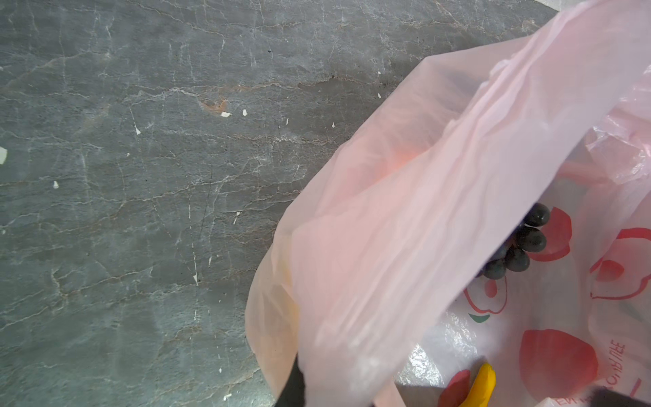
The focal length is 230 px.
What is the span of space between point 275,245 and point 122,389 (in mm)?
110

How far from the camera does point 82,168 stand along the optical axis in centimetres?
14.7

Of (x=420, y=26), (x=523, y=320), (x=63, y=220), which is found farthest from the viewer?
(x=420, y=26)

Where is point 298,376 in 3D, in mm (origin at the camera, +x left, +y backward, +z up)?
(7, -63, -47)

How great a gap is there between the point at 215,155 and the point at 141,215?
5.8cm

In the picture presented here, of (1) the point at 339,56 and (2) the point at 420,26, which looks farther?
(2) the point at 420,26

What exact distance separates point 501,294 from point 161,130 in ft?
0.998

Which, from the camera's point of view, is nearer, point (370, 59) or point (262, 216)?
point (262, 216)

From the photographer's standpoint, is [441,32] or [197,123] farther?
[441,32]

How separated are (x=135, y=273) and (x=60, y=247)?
43 millimetres

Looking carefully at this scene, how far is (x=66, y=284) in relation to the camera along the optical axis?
13.2 cm

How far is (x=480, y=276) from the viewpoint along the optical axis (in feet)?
0.660

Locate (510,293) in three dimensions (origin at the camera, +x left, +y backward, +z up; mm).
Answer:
(-166, -205, -83)

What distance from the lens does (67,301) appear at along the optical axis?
0.131 metres

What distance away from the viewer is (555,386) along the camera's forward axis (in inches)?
7.15

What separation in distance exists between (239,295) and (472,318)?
0.187 metres

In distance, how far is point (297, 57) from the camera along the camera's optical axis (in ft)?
0.672

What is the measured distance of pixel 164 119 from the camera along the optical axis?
0.166 m

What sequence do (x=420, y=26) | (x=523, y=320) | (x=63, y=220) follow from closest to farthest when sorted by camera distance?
(x=63, y=220) < (x=523, y=320) < (x=420, y=26)

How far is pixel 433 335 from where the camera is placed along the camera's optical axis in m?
0.178

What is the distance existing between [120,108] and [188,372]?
0.170 metres

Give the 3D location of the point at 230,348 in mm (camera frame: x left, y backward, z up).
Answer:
(60, -144, -91)

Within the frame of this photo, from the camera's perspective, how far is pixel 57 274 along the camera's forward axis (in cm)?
13.2
